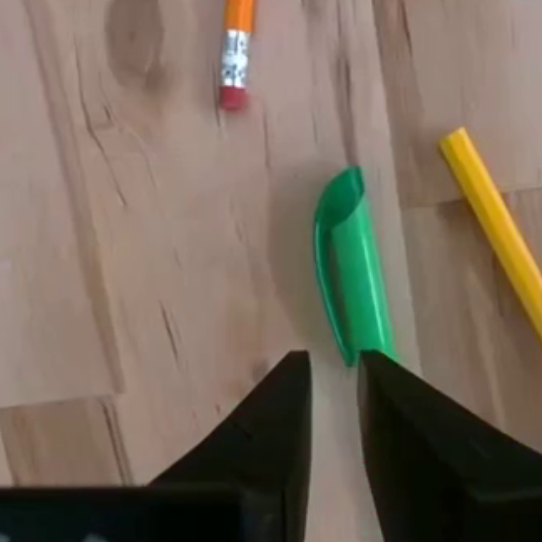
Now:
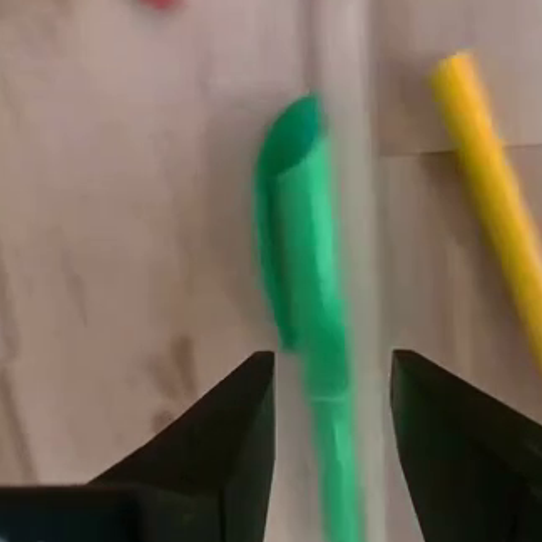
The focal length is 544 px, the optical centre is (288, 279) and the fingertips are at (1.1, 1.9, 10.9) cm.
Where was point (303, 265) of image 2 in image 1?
[356, 297]
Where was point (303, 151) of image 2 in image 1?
[350, 208]
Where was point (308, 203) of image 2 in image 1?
[357, 247]
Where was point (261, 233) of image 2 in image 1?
[321, 274]
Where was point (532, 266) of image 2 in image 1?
[536, 284]
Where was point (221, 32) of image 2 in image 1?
[279, 125]
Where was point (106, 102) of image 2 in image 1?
[191, 183]
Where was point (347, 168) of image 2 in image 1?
[382, 218]
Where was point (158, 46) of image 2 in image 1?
[231, 138]
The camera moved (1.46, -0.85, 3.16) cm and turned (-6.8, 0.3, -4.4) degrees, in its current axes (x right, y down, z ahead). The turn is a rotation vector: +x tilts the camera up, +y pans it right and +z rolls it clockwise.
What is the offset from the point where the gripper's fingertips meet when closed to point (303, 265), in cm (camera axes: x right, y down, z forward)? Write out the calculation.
Same point in image 1: (356, 297)
Lens distortion: small
Corrected for the turn = (356, 297) rotated by (6.8, -0.3, 4.4) degrees = (354, 237)
Parallax in x = 354 − 303 = 51 px
Pixels from centre = 354 − 288 = 66 px
Depth = (focal length × move right − pixels from centre × move ahead) ÷ parallax = (544 × 1.46 − 66 × 3.16) ÷ 51 = (794.24 − 208.56) ÷ 51 = 585.68 ÷ 51 = 11.5 cm
Right of the camera = (x − centre x) × depth ÷ focal length = (303 − 288) × 11.5 ÷ 544 = 0.3 cm
Down from the camera = (y − centre y) × depth ÷ focal length = (265 − 279) × 11.5 ÷ 544 = -0.3 cm
From the fingertips = (right, down, depth) − fingertips = (0.3, -0.3, 11.5) − (1.1, 1.9, 10.9) = (-0.8, -2.2, 0.6) cm
Is that point where the fingertips would close? no
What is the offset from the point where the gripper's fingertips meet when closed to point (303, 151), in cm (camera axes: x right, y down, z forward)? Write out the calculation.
Same point in image 1: (350, 208)
Lens distortion: small
Corrected for the turn = (350, 208) rotated by (6.8, -0.3, 4.4) degrees = (356, 146)
Parallax in x = 356 − 303 = 53 px
Pixels from centre = 356 − 288 = 68 px
Depth = (focal length × move right − pixels from centre × move ahead) ÷ parallax = (544 × 1.46 − 68 × 3.16) ÷ 53 = (794.24 − 214.88) ÷ 53 = 579.36 ÷ 53 = 10.9 cm
Right of the camera = (x − centre x) × depth ÷ focal length = (303 − 288) × 10.9 ÷ 544 = 0.3 cm
Down from the camera = (y − centre y) × depth ÷ focal length = (151 − 279) × 10.9 ÷ 544 = -2.6 cm
From the fingertips = (right, down, depth) − fingertips = (0.3, -2.6, 10.9) − (1.1, 1.9, 10.9) = (-0.8, -4.5, 0.0) cm
Is that point where the fingertips would close? no
